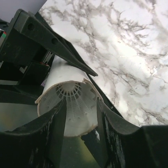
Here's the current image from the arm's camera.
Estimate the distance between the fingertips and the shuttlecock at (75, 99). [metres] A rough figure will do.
0.03 metres
